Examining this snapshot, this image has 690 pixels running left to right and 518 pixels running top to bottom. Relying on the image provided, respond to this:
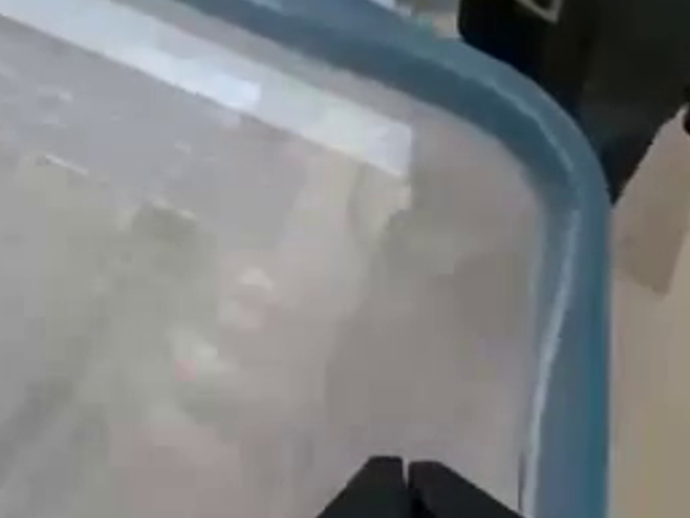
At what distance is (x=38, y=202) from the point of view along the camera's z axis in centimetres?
20.4

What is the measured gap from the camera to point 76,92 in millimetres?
225

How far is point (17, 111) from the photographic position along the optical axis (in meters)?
0.22

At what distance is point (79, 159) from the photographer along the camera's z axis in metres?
0.21

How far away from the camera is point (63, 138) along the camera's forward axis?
21.6 cm

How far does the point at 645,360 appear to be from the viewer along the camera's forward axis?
281 mm
